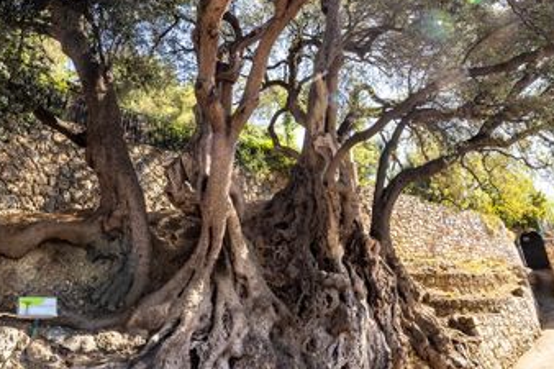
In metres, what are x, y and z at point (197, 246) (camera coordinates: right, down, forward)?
(-1.08, 0.83, 6.93)

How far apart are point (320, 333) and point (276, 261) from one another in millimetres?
1360

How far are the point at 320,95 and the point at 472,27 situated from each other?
296 centimetres

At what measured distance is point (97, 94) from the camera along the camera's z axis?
7.61 m

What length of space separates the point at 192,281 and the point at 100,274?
5.19ft

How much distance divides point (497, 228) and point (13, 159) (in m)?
16.7

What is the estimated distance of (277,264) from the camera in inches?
325

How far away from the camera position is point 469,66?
29.0 ft

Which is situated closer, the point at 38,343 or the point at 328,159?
the point at 38,343

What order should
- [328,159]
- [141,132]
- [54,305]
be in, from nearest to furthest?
[54,305] < [328,159] < [141,132]

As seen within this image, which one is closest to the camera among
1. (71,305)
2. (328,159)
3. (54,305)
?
(54,305)

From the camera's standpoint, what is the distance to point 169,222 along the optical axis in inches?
346

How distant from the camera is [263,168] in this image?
526 inches

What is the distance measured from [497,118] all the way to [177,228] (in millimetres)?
5814

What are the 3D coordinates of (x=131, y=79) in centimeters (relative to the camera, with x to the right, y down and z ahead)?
(-283, -206, 975)

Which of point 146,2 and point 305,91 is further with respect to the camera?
point 305,91

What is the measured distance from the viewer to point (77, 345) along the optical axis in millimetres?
5661

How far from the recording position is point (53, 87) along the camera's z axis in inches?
352

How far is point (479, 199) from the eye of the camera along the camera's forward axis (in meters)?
15.0

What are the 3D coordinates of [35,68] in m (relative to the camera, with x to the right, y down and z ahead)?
(-3.61, -1.75, 7.48)

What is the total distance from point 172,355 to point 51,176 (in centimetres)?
567

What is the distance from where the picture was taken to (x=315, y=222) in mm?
8478
